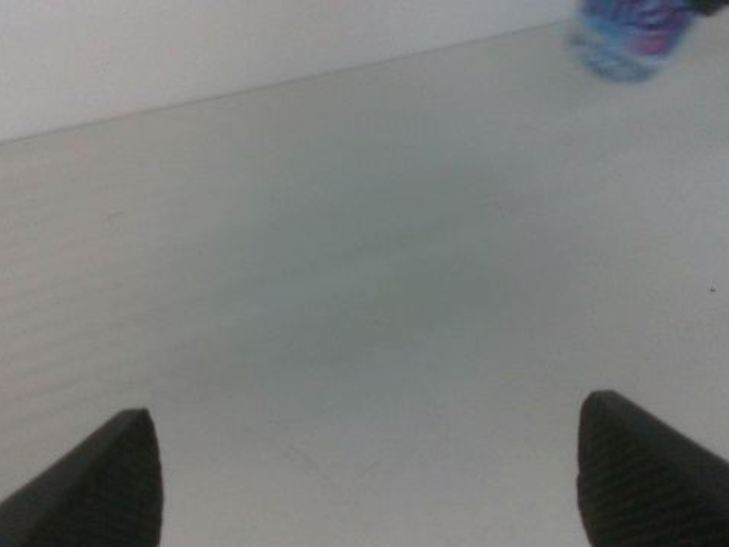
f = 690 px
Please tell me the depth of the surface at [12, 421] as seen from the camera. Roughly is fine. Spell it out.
Thirty-nine centimetres
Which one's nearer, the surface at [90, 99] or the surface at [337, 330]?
The surface at [337, 330]
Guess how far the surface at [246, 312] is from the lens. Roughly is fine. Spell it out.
Forty-four centimetres
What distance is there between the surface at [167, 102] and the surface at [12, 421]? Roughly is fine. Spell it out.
Thirty-one centimetres
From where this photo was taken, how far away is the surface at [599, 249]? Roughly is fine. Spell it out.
Forty-eight centimetres
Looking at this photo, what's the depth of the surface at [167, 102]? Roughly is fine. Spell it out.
Fifty-nine centimetres
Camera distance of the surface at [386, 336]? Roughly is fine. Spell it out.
Forty-three centimetres
